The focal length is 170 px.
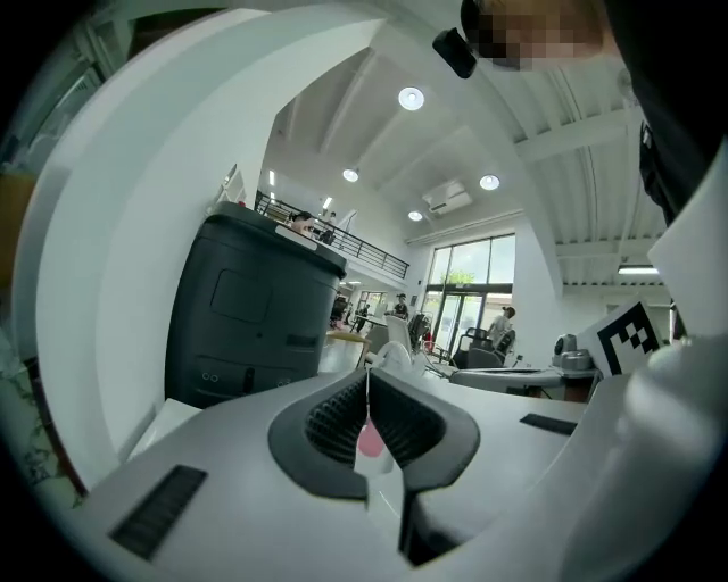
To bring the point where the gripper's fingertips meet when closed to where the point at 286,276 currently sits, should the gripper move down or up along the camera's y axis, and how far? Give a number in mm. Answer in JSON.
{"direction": "up", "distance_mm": 91}

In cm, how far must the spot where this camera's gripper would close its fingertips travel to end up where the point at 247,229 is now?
48.5

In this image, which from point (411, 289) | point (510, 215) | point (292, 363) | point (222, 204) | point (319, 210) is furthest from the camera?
point (411, 289)

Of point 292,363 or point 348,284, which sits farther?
point 348,284

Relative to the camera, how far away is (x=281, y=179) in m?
4.819

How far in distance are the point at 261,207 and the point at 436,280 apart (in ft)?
21.913

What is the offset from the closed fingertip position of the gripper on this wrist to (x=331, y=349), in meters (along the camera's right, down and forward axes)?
(-0.225, 0.336, 0.946)

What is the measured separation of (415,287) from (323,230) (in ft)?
13.534

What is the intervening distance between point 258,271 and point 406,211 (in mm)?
7019

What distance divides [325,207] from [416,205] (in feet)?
10.955

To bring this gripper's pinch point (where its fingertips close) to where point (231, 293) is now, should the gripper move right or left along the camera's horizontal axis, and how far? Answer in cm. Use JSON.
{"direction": "left", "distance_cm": 37.5}

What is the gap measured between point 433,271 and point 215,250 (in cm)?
681.9

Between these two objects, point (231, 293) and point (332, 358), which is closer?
point (231, 293)

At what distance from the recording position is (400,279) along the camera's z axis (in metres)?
7.124

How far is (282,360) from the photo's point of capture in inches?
19.95

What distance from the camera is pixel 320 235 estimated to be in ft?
19.146

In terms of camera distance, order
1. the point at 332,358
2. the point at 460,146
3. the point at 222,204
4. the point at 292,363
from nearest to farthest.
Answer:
the point at 222,204, the point at 292,363, the point at 332,358, the point at 460,146

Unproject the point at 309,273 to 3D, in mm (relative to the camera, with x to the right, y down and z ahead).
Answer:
(-185, -52, 555)

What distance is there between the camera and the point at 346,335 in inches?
44.30

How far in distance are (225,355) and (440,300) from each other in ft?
20.286

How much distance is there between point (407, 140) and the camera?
3.645 m

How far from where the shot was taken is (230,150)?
1068mm

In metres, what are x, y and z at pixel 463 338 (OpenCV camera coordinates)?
(1.623, 0.819, 2.569)

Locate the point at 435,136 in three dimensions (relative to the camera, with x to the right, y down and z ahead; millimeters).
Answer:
(1736, -3804, 3282)

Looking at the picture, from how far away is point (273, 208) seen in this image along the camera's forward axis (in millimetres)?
5087

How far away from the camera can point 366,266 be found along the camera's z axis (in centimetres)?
643.1

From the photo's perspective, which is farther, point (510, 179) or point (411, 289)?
point (411, 289)
